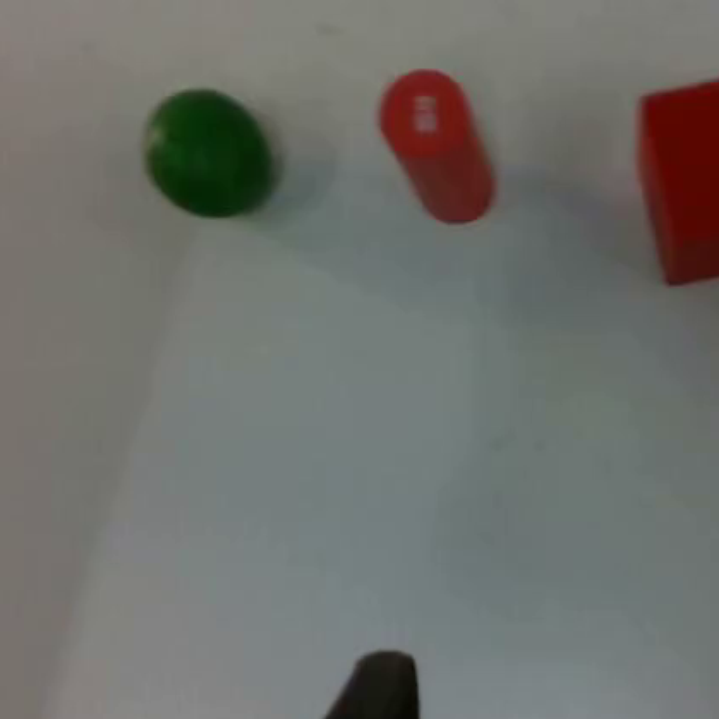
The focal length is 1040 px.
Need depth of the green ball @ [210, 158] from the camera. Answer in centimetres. The green ball @ [210, 158] appears at a camera distance of 34.7 centimetres.
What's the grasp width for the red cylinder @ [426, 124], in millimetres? From the image, the width of the red cylinder @ [426, 124] is estimated at 25 millimetres.
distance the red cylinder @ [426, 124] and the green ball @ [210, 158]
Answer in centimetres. The green ball @ [210, 158] lies at a distance from the red cylinder @ [426, 124] of about 7.8 centimetres.
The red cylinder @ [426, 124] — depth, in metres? The red cylinder @ [426, 124] sits 0.318 metres from the camera.
